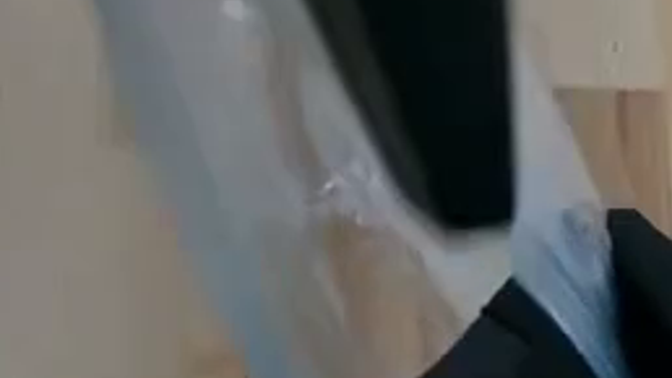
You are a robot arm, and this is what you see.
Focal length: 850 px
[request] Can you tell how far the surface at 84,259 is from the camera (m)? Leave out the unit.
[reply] 0.237
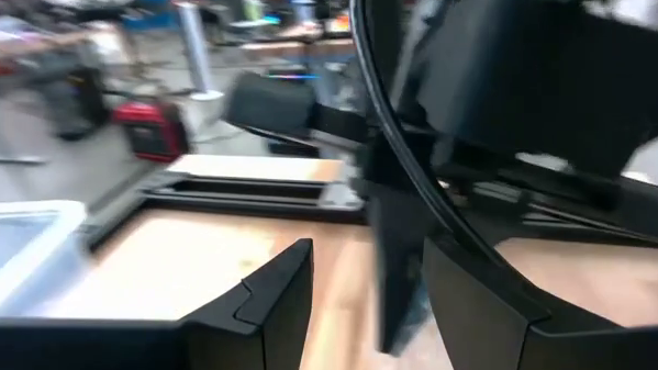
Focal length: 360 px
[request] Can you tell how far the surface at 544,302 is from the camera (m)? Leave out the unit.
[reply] 0.063
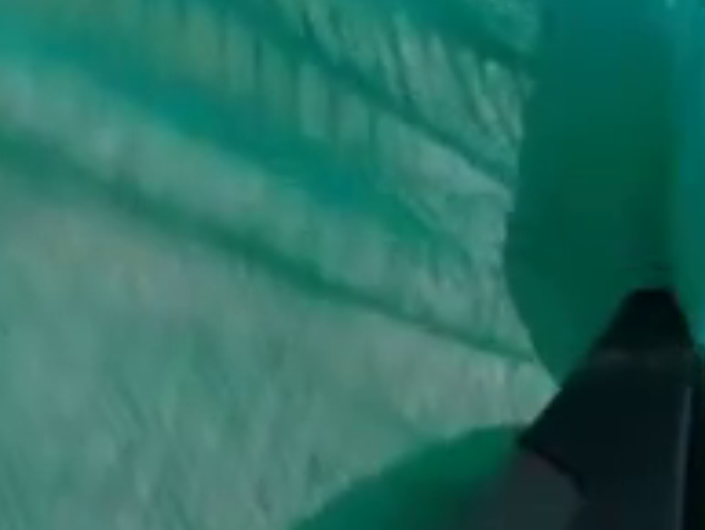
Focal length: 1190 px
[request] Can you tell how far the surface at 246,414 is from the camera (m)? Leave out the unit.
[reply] 0.349
